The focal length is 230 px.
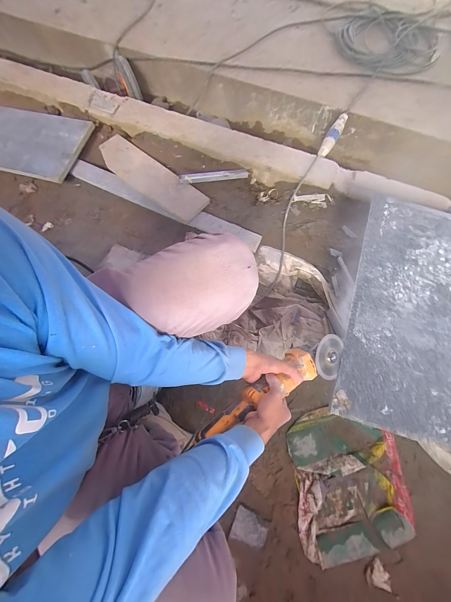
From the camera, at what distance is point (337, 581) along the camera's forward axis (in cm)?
61.2

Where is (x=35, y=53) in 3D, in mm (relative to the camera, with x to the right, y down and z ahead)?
(-1067, -1386, 1319)

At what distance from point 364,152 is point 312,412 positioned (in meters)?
1.202

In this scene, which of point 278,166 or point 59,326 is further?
point 278,166

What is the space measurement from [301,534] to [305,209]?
107.3 cm

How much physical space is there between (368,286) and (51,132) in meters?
1.316

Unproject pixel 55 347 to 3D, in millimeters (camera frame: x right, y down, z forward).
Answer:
(-173, 48, 229)

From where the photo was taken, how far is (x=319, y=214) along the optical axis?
88.8 cm

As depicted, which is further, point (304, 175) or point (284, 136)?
point (284, 136)

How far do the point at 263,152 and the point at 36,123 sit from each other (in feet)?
3.135

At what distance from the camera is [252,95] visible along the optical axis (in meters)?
1.060

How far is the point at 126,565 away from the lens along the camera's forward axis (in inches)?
8.38

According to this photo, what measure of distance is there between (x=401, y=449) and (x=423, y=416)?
29.8cm

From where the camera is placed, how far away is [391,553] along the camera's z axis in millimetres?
628

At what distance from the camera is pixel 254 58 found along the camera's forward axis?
1076 mm

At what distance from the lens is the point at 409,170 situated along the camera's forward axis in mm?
1044

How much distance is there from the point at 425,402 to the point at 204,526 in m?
0.546

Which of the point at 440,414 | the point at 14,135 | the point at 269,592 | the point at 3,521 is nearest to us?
the point at 3,521

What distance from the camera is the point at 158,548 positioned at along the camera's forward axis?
24.0cm

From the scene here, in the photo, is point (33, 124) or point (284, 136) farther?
point (284, 136)

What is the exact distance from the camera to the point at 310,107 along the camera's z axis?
3.482 ft

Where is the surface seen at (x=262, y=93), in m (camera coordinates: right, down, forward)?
(0.171, -0.942, 1.052)

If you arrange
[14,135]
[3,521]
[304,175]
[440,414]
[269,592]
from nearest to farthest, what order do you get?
[3,521]
[440,414]
[269,592]
[304,175]
[14,135]
